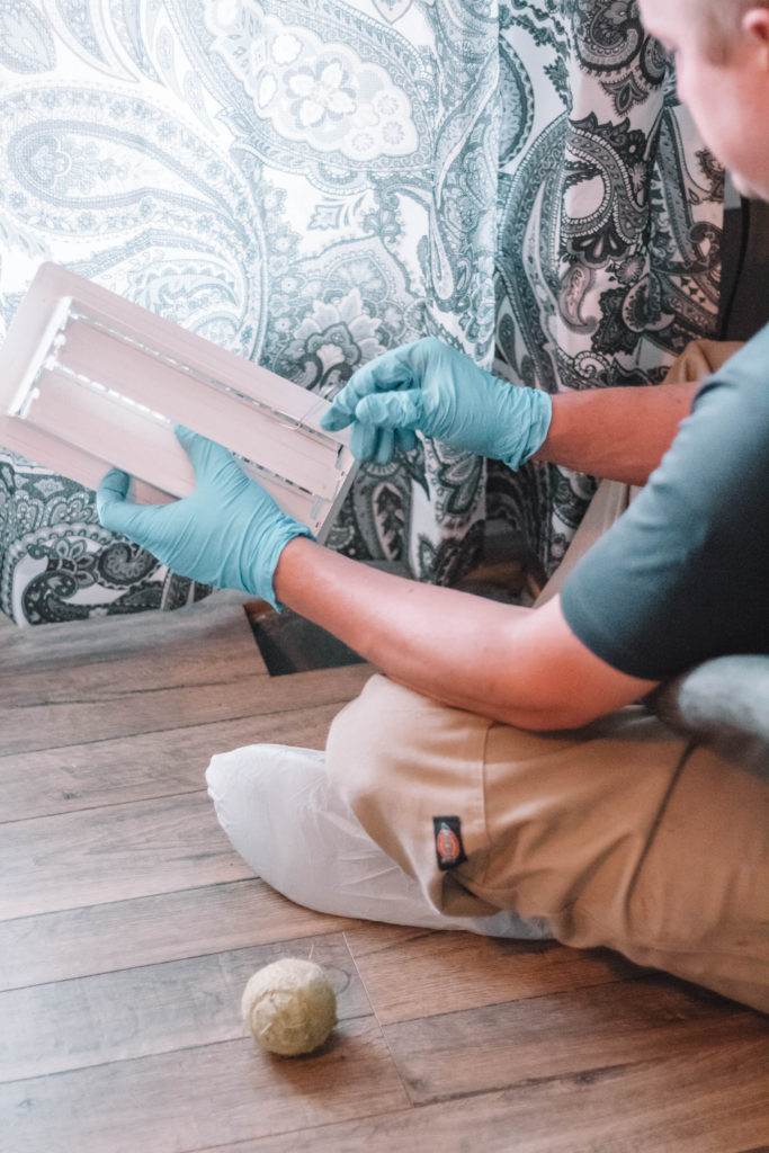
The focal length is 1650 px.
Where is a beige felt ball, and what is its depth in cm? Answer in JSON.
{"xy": [289, 1007], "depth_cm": 109.6}
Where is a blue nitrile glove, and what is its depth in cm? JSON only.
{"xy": [438, 405], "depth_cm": 128.6}
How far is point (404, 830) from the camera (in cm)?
112.4
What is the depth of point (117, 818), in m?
1.328
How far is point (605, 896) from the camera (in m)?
1.093
